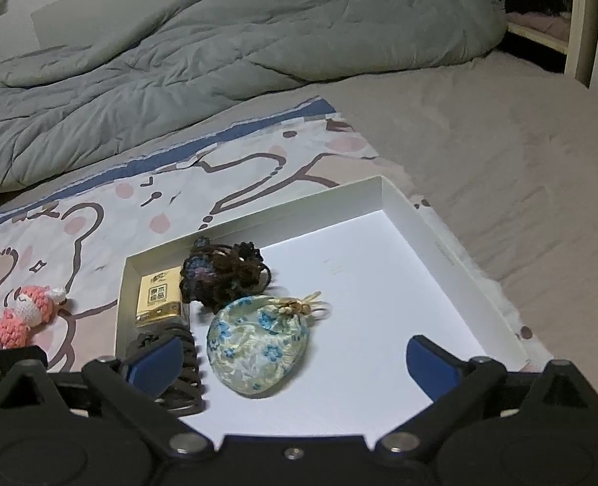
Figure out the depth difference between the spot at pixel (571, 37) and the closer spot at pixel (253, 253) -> Close to 24.5 centimetres.
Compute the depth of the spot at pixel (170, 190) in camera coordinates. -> The spot at pixel (170, 190) sits about 53.8 centimetres away.
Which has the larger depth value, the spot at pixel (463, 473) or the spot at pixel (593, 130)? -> It would be the spot at pixel (593, 130).
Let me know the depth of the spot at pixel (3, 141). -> About 61.2 centimetres.
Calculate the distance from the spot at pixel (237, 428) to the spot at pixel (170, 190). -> Just about 38.8 centimetres.
